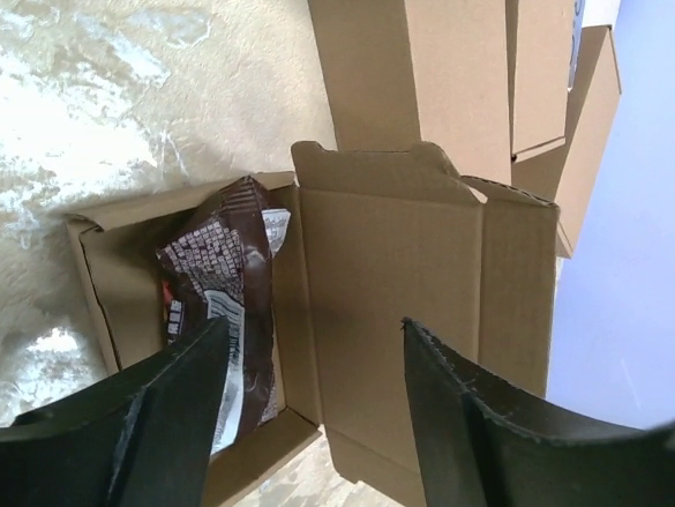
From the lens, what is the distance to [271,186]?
0.183 m

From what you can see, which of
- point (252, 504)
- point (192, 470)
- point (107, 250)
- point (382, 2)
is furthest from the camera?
point (252, 504)

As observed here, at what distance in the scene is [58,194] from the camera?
5.85 inches

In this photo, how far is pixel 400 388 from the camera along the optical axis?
7.06 inches

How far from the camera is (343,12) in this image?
201 millimetres

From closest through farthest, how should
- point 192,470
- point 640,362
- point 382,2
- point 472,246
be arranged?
point 192,470, point 472,246, point 382,2, point 640,362

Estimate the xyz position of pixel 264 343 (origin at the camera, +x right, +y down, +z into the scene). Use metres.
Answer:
(-0.028, 0.035, 0.175)

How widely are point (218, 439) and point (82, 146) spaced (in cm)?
12.1

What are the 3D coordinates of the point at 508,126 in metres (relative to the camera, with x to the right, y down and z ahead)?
(0.103, -0.076, 0.269)

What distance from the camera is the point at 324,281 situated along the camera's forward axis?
0.192m

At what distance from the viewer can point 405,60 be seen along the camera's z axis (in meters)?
0.195

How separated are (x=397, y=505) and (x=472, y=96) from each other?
31.2 centimetres

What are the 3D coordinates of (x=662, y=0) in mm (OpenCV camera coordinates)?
(422, -327, 578)

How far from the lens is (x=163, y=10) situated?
163 millimetres

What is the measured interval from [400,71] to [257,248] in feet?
0.343

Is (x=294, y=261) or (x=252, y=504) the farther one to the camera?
(x=252, y=504)

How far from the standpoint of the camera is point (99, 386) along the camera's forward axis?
0.297 feet

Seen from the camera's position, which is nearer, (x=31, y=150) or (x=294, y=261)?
(x=31, y=150)

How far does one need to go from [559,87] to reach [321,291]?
24.3cm

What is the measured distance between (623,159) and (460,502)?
0.628 meters

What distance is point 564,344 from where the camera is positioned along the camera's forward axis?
59.7 centimetres

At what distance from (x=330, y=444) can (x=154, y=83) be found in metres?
0.180

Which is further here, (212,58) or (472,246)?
(212,58)
